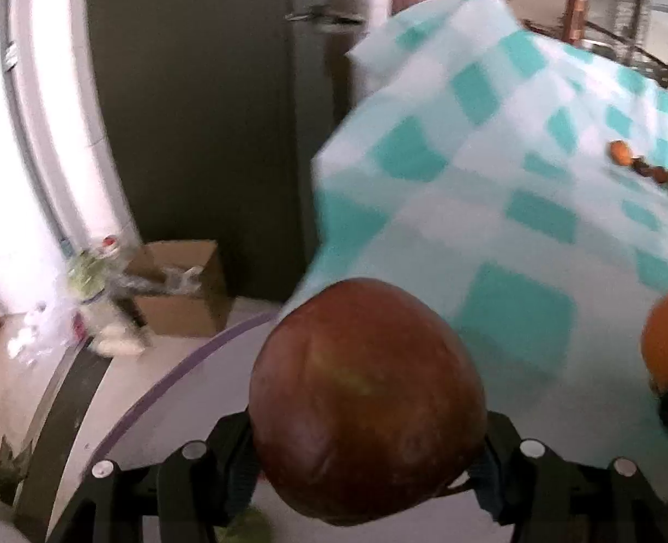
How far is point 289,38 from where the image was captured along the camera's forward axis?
1.831 feet

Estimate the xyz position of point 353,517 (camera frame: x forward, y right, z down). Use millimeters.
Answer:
(63, 3, 57)

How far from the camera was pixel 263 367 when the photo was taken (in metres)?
0.090

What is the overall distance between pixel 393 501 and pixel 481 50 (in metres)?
0.380

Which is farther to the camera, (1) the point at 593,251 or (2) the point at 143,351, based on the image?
(2) the point at 143,351

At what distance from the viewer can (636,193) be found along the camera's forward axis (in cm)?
29.3

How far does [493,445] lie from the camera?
73 millimetres

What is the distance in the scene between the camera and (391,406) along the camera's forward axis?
67 millimetres

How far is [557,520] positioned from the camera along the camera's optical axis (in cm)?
4.1

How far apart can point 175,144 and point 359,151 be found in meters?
0.711

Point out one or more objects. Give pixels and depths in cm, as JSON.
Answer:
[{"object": "large dark red apple", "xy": [366, 405], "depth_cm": 6.7}, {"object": "cardboard box", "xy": [181, 284], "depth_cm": 89.8}, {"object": "dark cabinet", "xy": [202, 78], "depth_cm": 63.5}, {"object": "green fruit", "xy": [246, 538], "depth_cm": 21.4}, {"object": "low white round table", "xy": [159, 432], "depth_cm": 26.5}, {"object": "checked tablecloth", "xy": [530, 203], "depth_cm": 23.8}]

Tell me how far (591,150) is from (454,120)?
0.268 m

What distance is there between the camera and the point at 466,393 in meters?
0.075

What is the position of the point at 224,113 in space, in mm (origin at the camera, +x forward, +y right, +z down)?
(697, -259, -370)

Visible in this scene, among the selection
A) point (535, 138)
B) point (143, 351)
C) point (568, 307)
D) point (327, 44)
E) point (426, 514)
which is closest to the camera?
point (568, 307)

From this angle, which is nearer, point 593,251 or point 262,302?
point 593,251

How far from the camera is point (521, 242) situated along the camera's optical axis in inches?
7.79

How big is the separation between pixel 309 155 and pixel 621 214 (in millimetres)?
655
